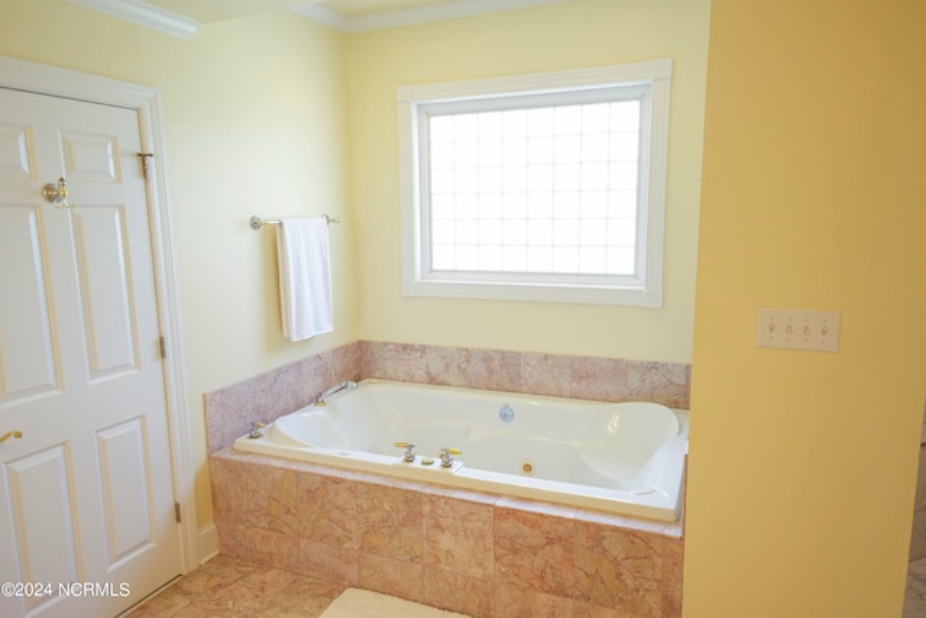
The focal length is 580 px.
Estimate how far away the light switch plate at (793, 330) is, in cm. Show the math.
Edge pixels: (756, 328), (840, 331)
Physical span ≈ 23.1 cm
Span in pixels = √((840 - 756)² + (331 - 328)²) = 84 px
Depth = focal length × physical span / span in pixels = 580 × 23.1 / 84 = 159.5 cm
